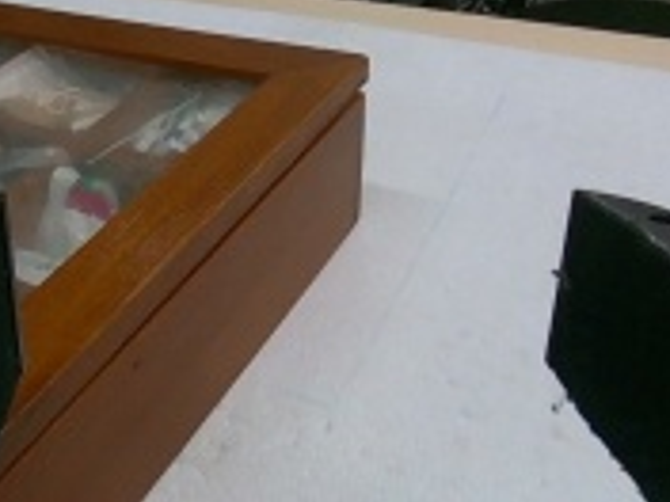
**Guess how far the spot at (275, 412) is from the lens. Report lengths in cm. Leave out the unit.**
23.1

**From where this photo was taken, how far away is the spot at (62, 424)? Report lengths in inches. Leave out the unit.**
6.3

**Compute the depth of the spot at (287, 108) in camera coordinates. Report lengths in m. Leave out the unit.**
0.247

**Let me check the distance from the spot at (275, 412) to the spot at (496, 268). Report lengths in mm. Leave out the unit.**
96

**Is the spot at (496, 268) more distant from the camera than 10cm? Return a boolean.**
true

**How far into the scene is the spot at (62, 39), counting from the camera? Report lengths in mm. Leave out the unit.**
301

